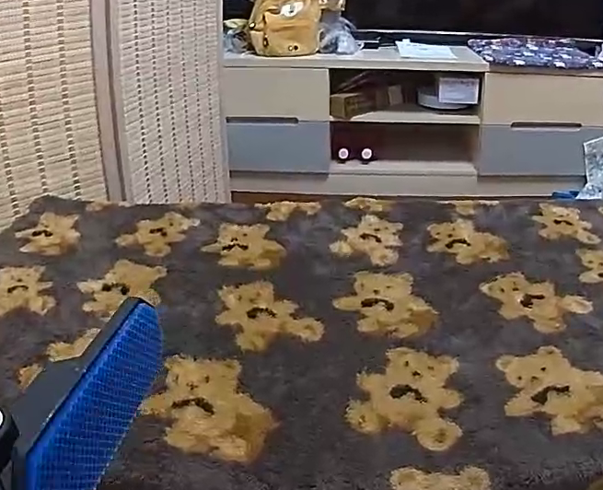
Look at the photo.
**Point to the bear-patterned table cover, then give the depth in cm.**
[356, 285], 66.8 centimeters

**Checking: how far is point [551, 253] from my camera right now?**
About 69.9 centimeters.

